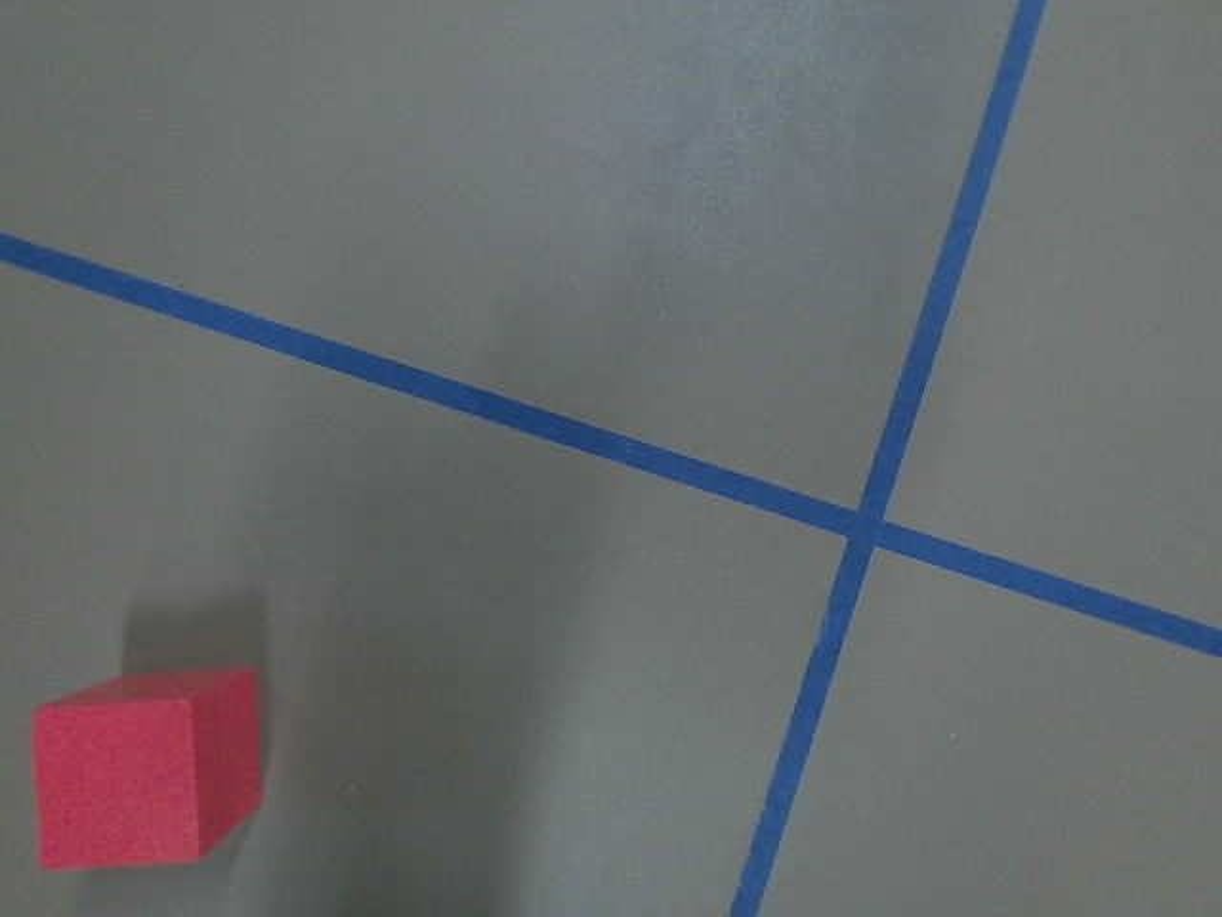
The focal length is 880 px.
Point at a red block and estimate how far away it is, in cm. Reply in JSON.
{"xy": [146, 759], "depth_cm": 27.1}
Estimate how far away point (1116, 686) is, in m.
0.332
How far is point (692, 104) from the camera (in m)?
0.337
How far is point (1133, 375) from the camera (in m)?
0.335
